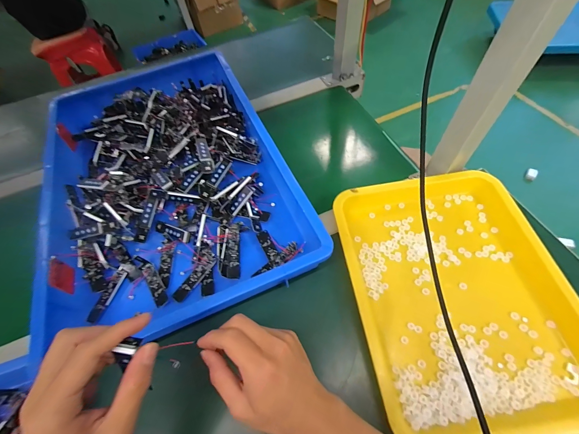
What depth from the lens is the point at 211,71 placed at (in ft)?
2.00

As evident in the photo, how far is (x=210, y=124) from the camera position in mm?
535

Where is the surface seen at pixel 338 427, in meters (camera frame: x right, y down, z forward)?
(0.044, 0.189, 0.248)

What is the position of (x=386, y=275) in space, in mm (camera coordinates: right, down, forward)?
(138, 83, 392)

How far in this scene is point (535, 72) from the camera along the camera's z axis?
1.98 m

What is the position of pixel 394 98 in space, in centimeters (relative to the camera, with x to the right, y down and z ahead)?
(93.6, -106.0, 246.3)

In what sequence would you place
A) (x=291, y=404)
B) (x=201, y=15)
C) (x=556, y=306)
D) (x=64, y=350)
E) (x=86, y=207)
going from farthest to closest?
1. (x=201, y=15)
2. (x=86, y=207)
3. (x=556, y=306)
4. (x=291, y=404)
5. (x=64, y=350)

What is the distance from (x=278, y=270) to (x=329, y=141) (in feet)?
1.45

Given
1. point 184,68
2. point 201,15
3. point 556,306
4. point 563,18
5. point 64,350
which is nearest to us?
point 64,350

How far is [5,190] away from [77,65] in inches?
59.33

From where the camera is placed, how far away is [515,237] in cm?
39.8

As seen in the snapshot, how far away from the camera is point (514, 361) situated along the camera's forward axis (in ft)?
1.08

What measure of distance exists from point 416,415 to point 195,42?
2.58 meters

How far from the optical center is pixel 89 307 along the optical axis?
38.7cm

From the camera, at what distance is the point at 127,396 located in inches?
7.68

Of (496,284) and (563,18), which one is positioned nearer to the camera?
(563,18)

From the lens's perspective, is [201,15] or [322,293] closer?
[322,293]

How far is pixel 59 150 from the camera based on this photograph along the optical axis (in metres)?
0.51

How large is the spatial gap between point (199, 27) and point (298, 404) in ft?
9.30

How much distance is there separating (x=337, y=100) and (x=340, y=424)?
1.985 ft

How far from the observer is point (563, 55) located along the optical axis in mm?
1878

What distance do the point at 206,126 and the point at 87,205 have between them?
9.54 inches
